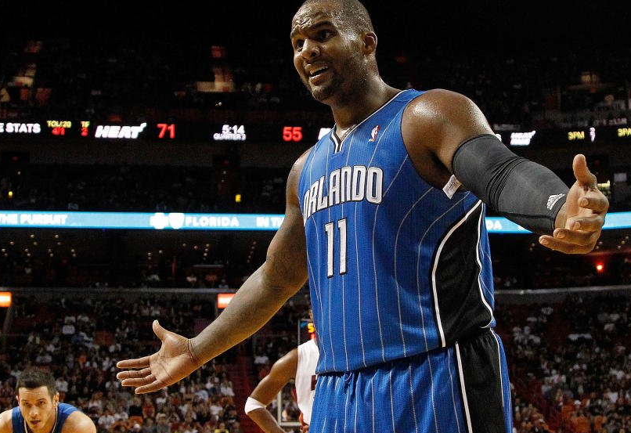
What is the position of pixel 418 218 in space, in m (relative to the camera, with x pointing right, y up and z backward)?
(0.28, 0.00, -2.18)

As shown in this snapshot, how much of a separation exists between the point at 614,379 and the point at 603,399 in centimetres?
160

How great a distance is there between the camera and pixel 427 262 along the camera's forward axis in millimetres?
2164

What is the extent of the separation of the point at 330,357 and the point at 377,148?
627 millimetres

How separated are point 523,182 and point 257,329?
1408 mm

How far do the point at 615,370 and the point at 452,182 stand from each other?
2174 cm

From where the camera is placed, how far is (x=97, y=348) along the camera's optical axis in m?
21.3

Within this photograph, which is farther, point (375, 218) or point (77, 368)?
point (77, 368)

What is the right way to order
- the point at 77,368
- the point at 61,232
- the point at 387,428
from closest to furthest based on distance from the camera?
the point at 387,428 → the point at 77,368 → the point at 61,232

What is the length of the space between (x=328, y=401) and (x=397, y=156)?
2.40 ft

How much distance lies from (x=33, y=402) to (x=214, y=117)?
2441 cm

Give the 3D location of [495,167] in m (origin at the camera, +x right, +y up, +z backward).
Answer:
(0.43, 0.12, -1.88)

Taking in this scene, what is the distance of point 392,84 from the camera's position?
97.7 feet

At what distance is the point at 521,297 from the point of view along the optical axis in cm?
2880

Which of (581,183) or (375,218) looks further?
(375,218)

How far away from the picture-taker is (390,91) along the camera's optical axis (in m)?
2.57

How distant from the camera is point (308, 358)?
5.84 m

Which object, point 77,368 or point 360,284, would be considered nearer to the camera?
point 360,284

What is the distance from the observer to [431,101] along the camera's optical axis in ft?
7.24

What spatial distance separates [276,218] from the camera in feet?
87.8

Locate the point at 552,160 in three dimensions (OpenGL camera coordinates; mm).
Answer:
(9315, 2218, -31254)

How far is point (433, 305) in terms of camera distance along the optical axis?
2137 mm

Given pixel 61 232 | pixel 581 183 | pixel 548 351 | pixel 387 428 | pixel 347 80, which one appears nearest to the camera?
pixel 581 183
